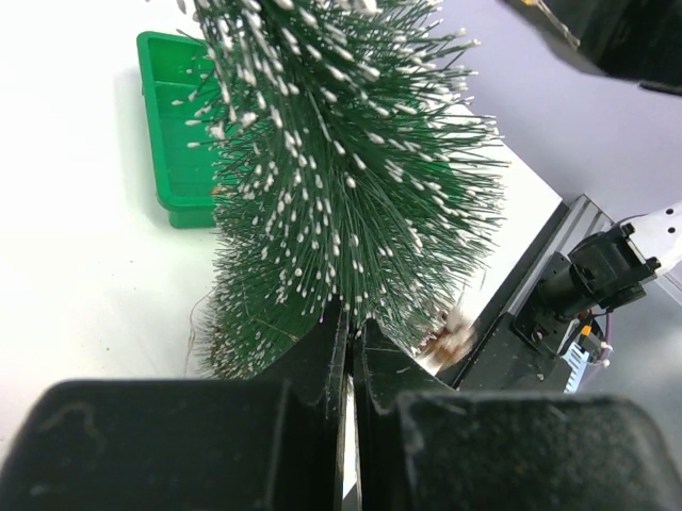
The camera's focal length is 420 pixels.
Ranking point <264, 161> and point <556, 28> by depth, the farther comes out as point <556, 28>.
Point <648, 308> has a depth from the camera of 0.702 m.
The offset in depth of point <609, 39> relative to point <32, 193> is -0.225 m.
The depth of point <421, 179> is 0.129 m.
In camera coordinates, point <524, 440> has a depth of 0.031 m.
